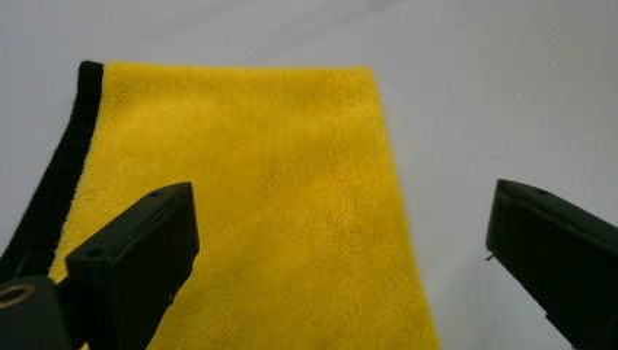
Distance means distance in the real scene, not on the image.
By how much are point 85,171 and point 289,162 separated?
97mm

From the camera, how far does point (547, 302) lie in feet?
0.241

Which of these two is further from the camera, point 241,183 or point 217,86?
point 217,86

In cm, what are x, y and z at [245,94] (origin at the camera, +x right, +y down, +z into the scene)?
(-3.4, -4.4, 17.0)

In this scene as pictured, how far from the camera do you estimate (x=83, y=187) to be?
145 mm

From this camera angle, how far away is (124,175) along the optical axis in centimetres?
14.7

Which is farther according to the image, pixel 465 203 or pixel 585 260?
pixel 465 203

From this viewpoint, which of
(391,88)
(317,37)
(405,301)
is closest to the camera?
(405,301)

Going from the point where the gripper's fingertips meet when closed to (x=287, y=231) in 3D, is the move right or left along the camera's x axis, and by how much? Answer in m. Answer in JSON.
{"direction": "left", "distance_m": 0.019}

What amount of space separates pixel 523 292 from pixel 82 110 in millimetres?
238

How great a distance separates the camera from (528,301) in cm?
13.2

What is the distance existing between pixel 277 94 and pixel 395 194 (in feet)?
0.268

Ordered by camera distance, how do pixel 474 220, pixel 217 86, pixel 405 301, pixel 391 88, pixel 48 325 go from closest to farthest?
pixel 48 325 → pixel 405 301 → pixel 474 220 → pixel 217 86 → pixel 391 88

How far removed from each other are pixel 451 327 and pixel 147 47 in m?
0.232

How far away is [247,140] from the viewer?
0.159 m

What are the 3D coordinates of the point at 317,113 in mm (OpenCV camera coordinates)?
(4, -34, 171)

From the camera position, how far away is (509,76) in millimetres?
207

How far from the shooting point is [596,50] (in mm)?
226

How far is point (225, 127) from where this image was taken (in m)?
0.161

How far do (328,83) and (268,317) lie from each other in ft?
0.410

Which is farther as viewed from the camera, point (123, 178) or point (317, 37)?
point (317, 37)

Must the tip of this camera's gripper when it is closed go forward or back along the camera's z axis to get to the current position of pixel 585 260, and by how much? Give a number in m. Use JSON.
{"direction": "back", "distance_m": 0.050}

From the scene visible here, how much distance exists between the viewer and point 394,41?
8.72 inches

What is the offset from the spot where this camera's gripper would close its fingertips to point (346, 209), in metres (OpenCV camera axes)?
(0.008, 0.008, 0.035)

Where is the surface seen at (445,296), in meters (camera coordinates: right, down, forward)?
(0.057, 0.051, 0.131)

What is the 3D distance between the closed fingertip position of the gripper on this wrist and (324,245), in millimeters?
35
